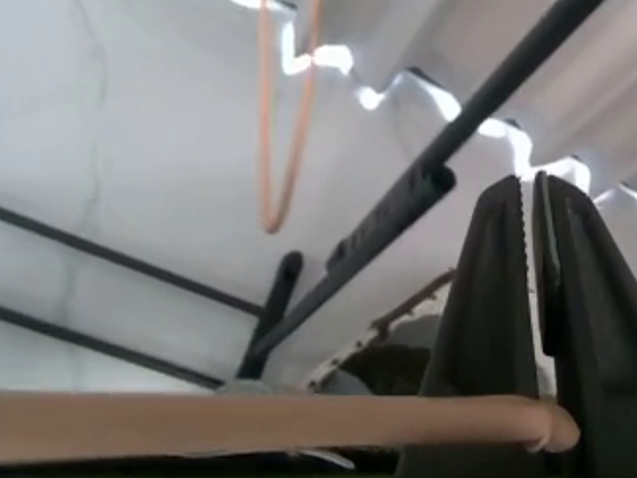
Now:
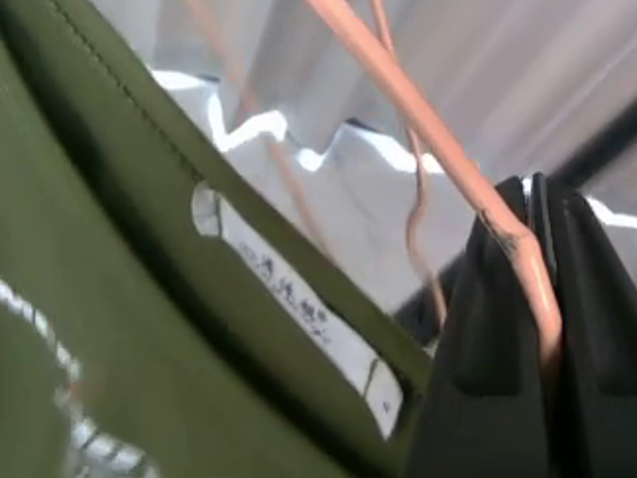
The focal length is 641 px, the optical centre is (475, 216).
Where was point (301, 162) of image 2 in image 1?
[360, 98]
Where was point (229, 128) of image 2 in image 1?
[297, 53]
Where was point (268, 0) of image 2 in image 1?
out of view
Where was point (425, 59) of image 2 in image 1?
[492, 15]
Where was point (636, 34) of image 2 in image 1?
out of view
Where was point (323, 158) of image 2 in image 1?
[380, 98]
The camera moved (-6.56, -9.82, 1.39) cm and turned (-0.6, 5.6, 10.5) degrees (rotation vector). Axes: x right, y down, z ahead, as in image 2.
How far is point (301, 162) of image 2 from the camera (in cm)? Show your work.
Same point in image 1: (360, 98)
Lens distortion: small
Without the rotation = (360, 98) rotated by (0.6, -5.6, -10.5) degrees = (273, 117)
Parallax in y = 117 − 162 = -45 px
Pixels from centre = 117 − 216 = -99 px
Depth = (focal length × move down − pixels from centre × move ahead) / parallax = (641 × (-9.82) − (-99) × 1.39) / (-45) = (-6294.62 − (-137.61)) / (-45) = -6157.01 / (-45) = 136.8 cm
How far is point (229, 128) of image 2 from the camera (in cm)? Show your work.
Same point in image 1: (297, 53)
Lens distortion: small
Without the rotation = (297, 53) rotated by (0.6, -5.6, -10.5) degrees = (198, 82)
Parallax in y = 82 − 128 = -46 px
Pixels from centre = 82 − 216 = -134 px
Depth = (focal length × move down − pixels from centre × move ahead) / parallax = (641 × (-9.82) − (-134) × 1.39) / (-46) = (-6294.62 − (-186.26)) / (-46) = -6108.36 / (-46) = 132.8 cm
